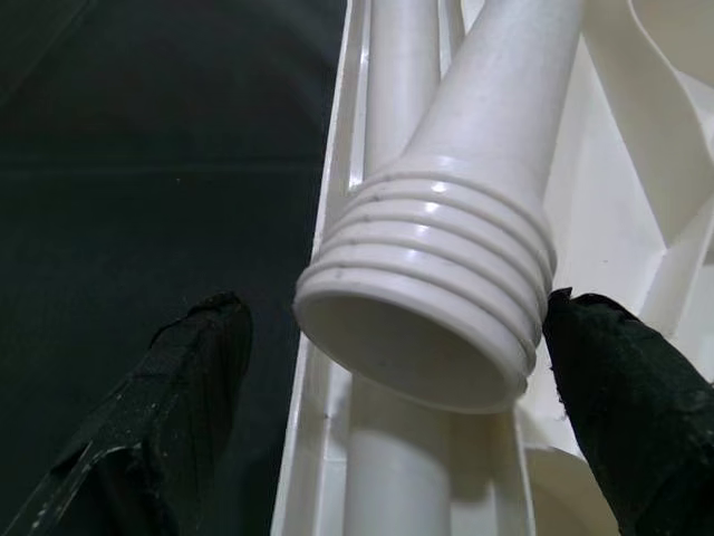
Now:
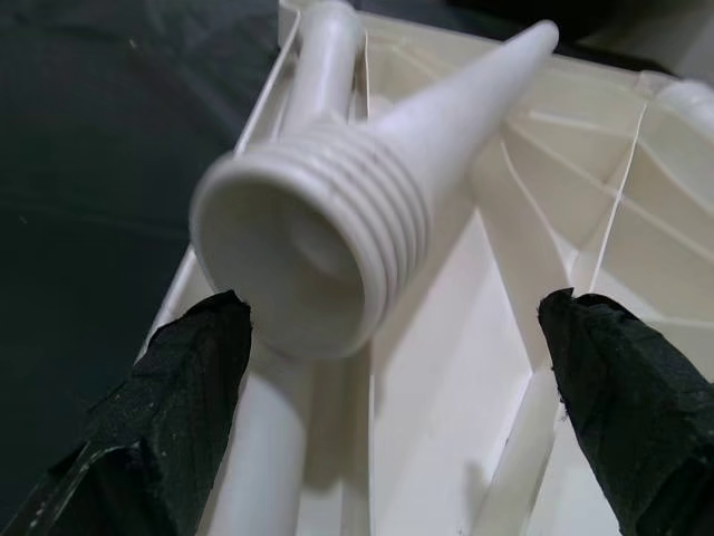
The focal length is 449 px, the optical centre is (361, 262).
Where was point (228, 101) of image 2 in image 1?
[293, 28]
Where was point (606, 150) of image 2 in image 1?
out of view
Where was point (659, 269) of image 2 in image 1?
out of view
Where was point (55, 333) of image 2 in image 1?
[202, 285]
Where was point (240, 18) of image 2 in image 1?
out of view
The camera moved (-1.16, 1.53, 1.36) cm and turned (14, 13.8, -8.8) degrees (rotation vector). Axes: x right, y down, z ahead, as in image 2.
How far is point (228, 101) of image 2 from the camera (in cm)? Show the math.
Same point in image 1: (293, 28)
Lens distortion: small
Corrected for the turn = (293, 28) rotated by (-14, -13.8, 8.8) degrees = (216, 130)
Disparity in y = 130 - 101 = 29 px
Pixels from centre = 130 - 262 = -132 px
Depth = (focal length * move down - pixels from centre * move ahead) / disparity = (449 * 1.53 - (-132) * 1.36) / 29 = (686.97 - (-179.52)) / 29 = 866.49 / 29 = 29.9 cm
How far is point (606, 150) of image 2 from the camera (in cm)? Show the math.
Same point in image 1: out of view, so can't triangulate
Depth by eye ≈ 28.0 cm
